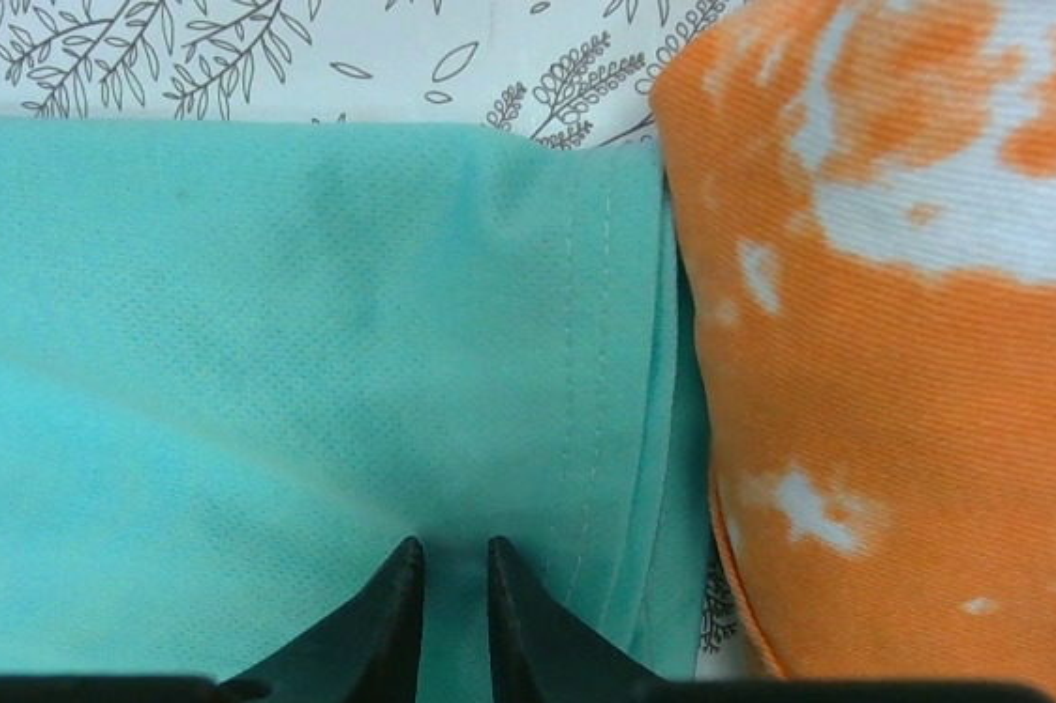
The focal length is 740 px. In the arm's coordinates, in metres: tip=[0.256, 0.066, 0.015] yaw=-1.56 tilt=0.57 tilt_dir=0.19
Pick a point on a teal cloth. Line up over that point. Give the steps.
Teal cloth: at (183, 365)
Where the gripper would land: (457, 543)
Error right in the picture ≈ -0.055 m
Error up in the picture ≈ 0.038 m
Picture right, in the arm's axes = (cos(yaw), sin(yaw)) = (cos(-1.56), sin(-1.56)) = (0.011, -1.000)
Picture up, in the arm's axes = (-sin(yaw), cos(yaw)) = (1.000, 0.011)
Move = error right × picture right + error up × picture up = -0.055 × (0.011, -1.000) + 0.038 × (1.000, 0.011) = (0.037, 0.055) m
New position = tip + move = (0.256, 0.066) + (0.037, 0.055) = (0.293, 0.121) m
Length of the move = √(0.037² + 0.055²) = 0.066 m
Lined up already (within 0.02 m)? 0.066 ≥ 0.02, so no
